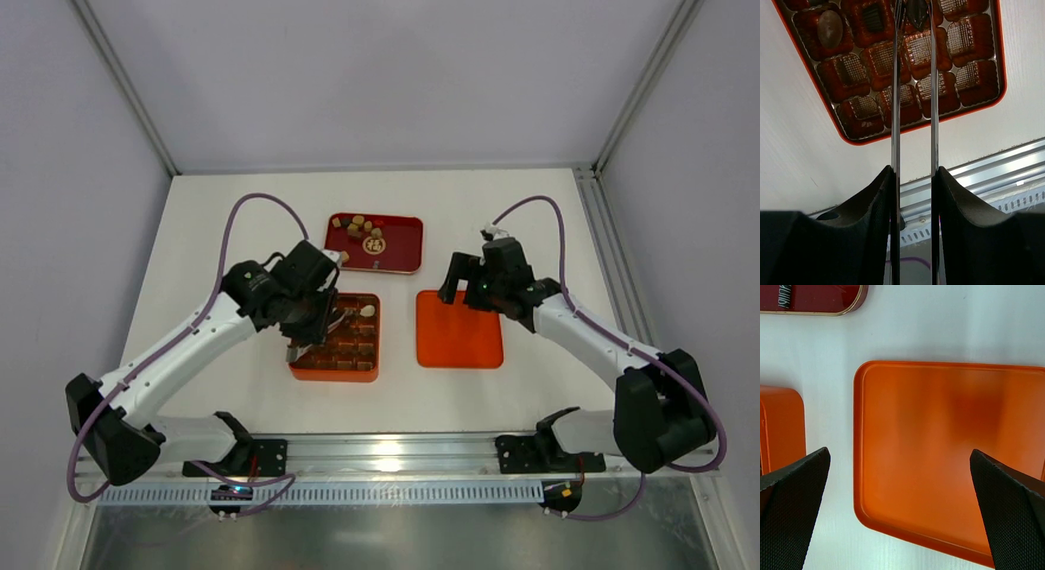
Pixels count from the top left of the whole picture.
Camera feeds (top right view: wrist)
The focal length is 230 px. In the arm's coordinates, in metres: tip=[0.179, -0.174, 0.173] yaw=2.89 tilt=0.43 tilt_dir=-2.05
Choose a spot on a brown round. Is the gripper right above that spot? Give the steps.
Brown round: at (829, 28)
Spot straight below the gripper: (903, 112)
Gap right in the picture ≈ -0.068 m
Gap up in the picture ≈ 0.083 m
Picture right, in the arm's axes = (cos(yaw), sin(yaw)) = (cos(2.89), sin(2.89)) = (-0.969, 0.249)
Picture up, in the arm's axes = (-sin(yaw), cos(yaw)) = (-0.249, -0.969)
Move = gap right · picture right + gap up · picture up = -0.068 · (-0.969, 0.249) + 0.083 · (-0.249, -0.969) = (0.045, -0.097) m
New position = tip + move = (0.179, -0.174) + (0.045, -0.097) = (0.224, -0.271) m
Distance to move = √(0.045² + (-0.097)²) = 0.107 m
Lined up (within 0.02 m)? 0.107 ≥ 0.02, so no
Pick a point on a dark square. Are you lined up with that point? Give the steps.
Dark square: at (871, 14)
Spot straight below the gripper: (903, 112)
Gap right in the picture ≈ -0.027 m
Gap up in the picture ≈ 0.094 m
Picture right, in the arm's axes = (cos(yaw), sin(yaw)) = (cos(2.89), sin(2.89)) = (-0.969, 0.249)
Picture up, in the arm's axes = (-sin(yaw), cos(yaw)) = (-0.249, -0.969)
Move = gap right · picture right + gap up · picture up = -0.027 · (-0.969, 0.249) + 0.094 · (-0.249, -0.969) = (0.003, -0.098) m
New position = tip + move = (0.179, -0.174) + (0.003, -0.098) = (0.182, -0.272) m
Distance to move = √(0.003² + (-0.098)²) = 0.098 m
Lined up (within 0.02 m)? 0.098 ≥ 0.02, so no
